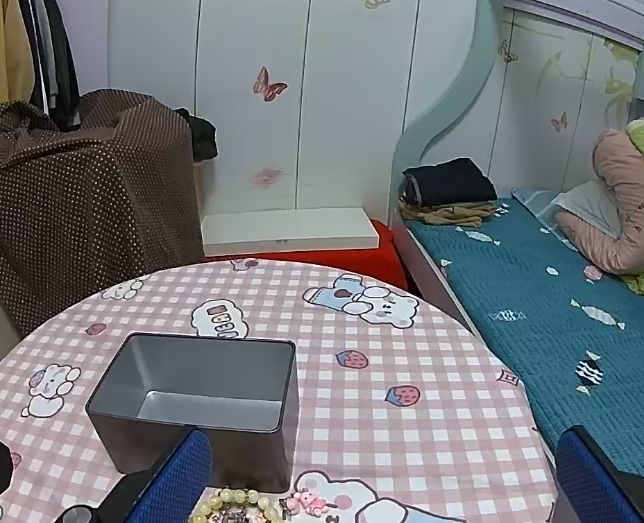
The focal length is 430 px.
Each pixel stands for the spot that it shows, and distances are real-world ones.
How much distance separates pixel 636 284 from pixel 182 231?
4.576 ft

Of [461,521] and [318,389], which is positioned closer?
[461,521]

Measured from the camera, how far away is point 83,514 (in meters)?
0.064

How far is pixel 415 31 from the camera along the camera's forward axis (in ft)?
4.658

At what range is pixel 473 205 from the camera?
4.804 feet

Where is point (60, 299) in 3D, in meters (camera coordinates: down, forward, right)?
(0.076, 0.938, -0.666)

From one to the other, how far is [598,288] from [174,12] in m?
1.703

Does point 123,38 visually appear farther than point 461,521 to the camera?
Yes

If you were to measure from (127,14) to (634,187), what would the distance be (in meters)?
1.846

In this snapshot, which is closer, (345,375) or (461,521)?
(461,521)

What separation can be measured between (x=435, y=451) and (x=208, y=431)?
175 millimetres

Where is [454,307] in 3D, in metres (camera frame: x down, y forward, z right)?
(0.119, 1.091, 0.348)

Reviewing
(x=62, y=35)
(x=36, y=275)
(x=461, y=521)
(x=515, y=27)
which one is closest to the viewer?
(x=461, y=521)

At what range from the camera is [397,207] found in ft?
5.312

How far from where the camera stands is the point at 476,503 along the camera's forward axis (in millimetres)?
253

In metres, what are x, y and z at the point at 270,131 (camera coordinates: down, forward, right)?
(-0.489, 1.558, -0.201)

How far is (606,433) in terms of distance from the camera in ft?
2.004

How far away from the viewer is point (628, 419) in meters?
0.631

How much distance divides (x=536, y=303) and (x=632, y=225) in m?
0.471

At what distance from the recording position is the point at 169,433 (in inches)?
9.81

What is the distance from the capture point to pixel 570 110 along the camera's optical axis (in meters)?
1.564

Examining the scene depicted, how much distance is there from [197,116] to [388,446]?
1467mm

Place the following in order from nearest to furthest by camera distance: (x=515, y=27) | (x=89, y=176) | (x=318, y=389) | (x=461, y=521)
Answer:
(x=461, y=521) → (x=318, y=389) → (x=89, y=176) → (x=515, y=27)
